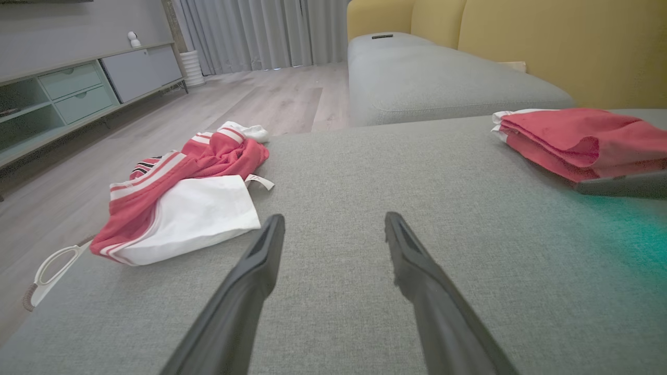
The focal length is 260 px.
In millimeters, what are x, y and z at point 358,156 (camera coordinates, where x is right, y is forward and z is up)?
(34, 352, 58)

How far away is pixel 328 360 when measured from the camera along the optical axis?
0.542ft

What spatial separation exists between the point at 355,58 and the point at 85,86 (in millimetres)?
1783

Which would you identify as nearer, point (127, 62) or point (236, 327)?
point (236, 327)

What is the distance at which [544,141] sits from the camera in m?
0.258

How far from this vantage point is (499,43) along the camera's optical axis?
1.043 metres

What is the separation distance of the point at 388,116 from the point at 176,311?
0.610m

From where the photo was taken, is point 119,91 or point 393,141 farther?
point 119,91

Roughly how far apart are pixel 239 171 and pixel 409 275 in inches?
10.71

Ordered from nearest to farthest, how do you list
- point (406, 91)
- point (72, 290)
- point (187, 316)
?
point (187, 316) < point (72, 290) < point (406, 91)

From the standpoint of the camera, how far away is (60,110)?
1.449 metres

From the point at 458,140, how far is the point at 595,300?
0.243 m

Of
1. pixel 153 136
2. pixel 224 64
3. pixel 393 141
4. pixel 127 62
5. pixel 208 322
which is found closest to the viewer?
pixel 208 322

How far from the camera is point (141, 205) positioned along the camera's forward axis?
24.0 centimetres

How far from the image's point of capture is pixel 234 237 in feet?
0.802

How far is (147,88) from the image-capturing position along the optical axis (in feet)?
7.039

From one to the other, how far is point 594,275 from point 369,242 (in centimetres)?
17.3

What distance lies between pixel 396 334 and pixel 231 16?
418.4 centimetres

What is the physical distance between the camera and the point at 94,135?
185.3cm

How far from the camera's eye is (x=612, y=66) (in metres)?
0.574

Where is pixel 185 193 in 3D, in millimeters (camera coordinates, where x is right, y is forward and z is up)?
(-151, 257, 5)

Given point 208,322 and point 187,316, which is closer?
point 208,322

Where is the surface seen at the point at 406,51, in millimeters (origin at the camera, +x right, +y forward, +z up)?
(347, 1197, 702)
